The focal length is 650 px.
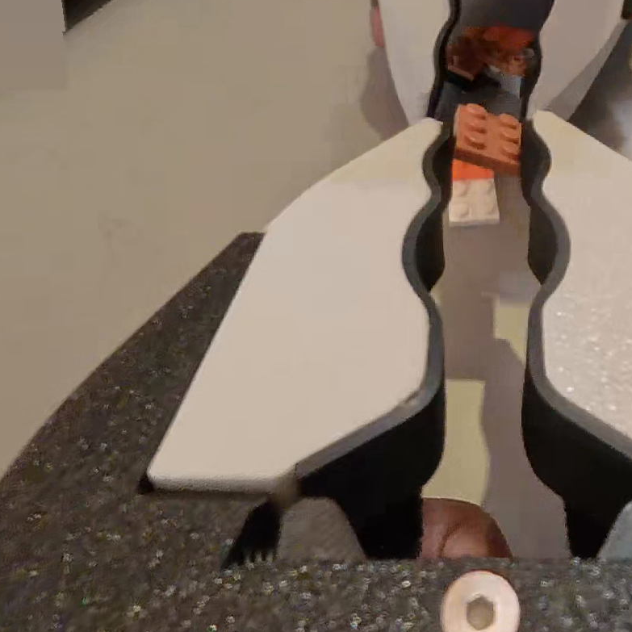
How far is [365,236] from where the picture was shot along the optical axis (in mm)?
95

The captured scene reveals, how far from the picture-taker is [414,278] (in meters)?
0.09

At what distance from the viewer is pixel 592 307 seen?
77mm

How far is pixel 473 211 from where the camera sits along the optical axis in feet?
0.67

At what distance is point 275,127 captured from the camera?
233 millimetres

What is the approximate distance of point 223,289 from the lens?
0.303ft
